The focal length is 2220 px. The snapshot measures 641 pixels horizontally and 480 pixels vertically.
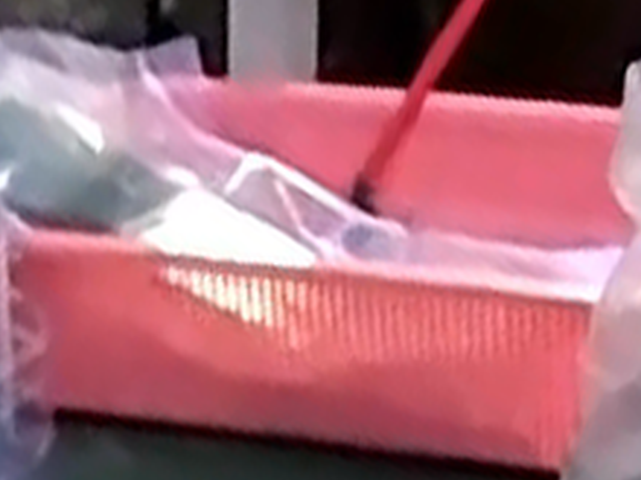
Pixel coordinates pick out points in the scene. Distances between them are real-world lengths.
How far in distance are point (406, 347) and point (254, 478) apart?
72 millimetres

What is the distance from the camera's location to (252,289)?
0.768 metres

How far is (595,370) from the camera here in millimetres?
622

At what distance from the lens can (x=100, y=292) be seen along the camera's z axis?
752 millimetres

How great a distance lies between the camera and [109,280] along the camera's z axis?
753 millimetres

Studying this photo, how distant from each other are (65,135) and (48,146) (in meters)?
0.020

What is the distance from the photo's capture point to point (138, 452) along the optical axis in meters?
0.764

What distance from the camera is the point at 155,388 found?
0.773 metres

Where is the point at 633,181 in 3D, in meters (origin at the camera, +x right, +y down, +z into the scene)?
(0.088, -0.016, 0.626)

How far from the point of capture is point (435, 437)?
75.5 centimetres

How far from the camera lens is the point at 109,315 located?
0.760 metres

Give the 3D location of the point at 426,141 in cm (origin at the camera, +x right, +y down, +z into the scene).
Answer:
(4.5, -4.2, 95.2)

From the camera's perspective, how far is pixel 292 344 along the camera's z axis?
0.764 meters

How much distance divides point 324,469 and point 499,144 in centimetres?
20.4

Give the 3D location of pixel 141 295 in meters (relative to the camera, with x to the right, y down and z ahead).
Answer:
(-0.062, 0.019, 0.763)
